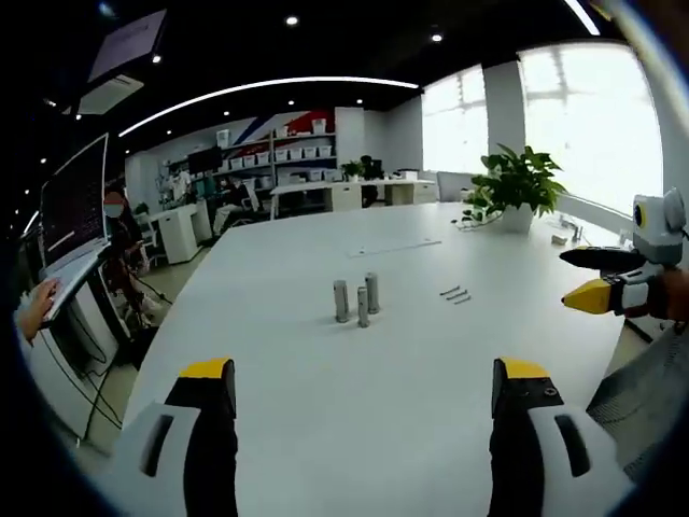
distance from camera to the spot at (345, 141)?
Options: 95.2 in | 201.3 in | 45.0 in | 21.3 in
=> 201.3 in
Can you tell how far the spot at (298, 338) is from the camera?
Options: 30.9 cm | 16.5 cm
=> 30.9 cm
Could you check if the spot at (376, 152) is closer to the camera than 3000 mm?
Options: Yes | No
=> No
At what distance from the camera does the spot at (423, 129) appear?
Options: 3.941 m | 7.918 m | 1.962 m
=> 3.941 m
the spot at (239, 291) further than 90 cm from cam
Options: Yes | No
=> No
